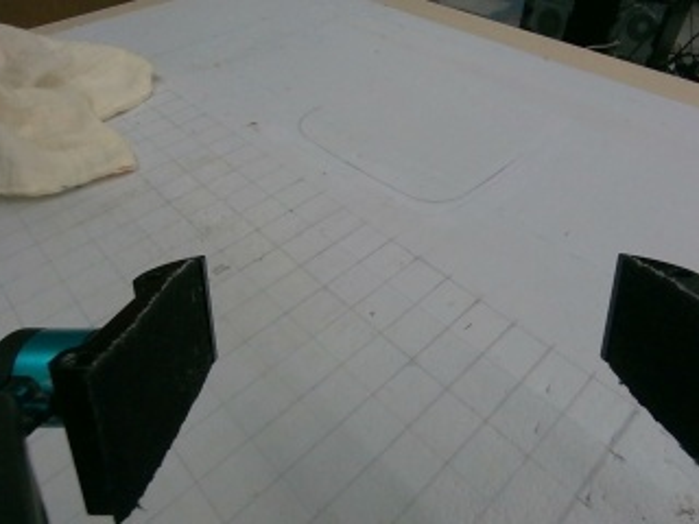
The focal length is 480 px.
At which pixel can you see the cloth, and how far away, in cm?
(7,112), 31.1 cm

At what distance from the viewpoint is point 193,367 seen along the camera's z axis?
0.093 metres

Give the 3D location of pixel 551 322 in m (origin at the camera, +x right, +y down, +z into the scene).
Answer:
(0.093, 0.028, 0.216)

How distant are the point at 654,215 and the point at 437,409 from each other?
179 millimetres

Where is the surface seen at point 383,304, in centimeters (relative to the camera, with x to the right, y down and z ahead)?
(1.6, 2.0, 22.7)

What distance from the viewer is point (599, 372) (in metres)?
0.197

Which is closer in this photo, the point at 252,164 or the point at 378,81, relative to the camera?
the point at 252,164

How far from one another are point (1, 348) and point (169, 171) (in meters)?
0.251

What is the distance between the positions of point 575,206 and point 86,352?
0.883 ft

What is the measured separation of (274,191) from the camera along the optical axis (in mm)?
291

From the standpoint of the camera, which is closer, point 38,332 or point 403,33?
point 38,332

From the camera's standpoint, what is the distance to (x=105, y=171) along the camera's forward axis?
31.2 centimetres

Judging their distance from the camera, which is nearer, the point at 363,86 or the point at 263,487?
the point at 263,487

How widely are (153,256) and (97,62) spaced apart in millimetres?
225

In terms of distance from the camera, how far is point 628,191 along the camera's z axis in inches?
11.00

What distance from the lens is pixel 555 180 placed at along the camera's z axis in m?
0.289

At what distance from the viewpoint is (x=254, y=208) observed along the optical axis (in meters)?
0.280

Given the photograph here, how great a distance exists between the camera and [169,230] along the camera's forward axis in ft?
0.884
